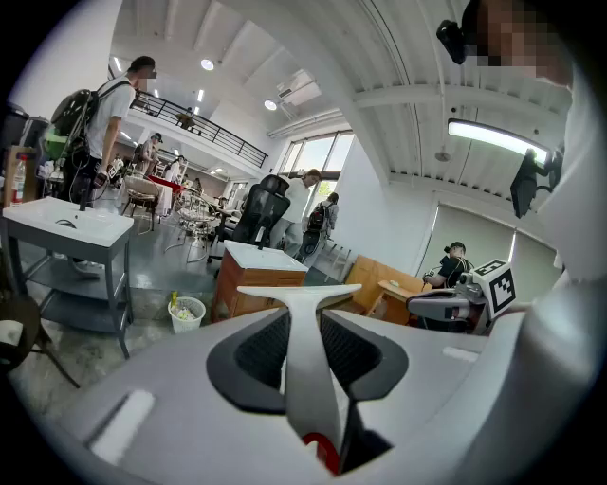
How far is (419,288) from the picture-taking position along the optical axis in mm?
2084

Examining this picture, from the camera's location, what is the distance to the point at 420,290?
206.5cm

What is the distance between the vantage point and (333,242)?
3.321m

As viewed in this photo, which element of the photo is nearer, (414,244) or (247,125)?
(414,244)

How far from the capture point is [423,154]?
1736 millimetres

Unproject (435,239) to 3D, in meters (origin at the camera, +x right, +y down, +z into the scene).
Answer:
(2.522, -0.024, 2.135)

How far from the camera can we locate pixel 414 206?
239.4 cm

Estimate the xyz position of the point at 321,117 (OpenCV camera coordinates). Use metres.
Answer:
(0.681, -4.323, 4.099)

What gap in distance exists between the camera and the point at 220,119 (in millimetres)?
4317

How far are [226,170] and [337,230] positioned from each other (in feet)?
19.747

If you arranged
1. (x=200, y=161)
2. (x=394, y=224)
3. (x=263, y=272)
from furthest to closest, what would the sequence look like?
(x=200, y=161) → (x=394, y=224) → (x=263, y=272)

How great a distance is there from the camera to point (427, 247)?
221.6 cm

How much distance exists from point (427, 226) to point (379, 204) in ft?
3.584

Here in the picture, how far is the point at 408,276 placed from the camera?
226.5cm

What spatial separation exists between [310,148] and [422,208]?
4.683 meters

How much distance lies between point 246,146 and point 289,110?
2455 mm

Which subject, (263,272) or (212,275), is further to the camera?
(212,275)

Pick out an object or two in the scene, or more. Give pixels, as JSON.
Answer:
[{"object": "crossbar", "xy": [298, 296]}]
